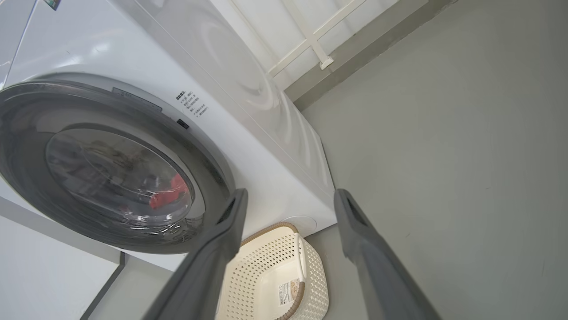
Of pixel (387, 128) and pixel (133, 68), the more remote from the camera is pixel (387, 128).
